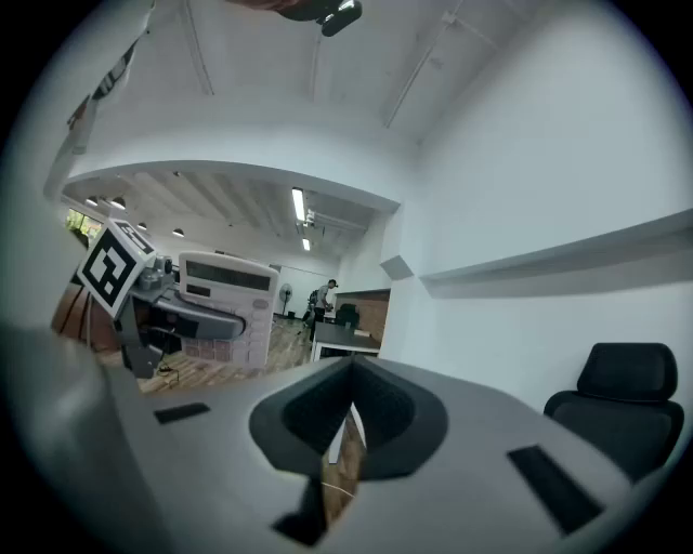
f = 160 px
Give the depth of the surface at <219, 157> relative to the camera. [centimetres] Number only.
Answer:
112
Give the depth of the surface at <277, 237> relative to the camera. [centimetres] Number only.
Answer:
526
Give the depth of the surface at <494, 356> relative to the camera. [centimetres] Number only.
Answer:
61
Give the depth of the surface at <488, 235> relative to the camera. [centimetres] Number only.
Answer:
65
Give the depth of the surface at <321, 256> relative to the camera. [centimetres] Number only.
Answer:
556
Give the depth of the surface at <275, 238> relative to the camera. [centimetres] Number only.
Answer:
525
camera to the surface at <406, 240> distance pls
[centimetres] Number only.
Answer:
126
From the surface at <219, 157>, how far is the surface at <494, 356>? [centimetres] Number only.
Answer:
258
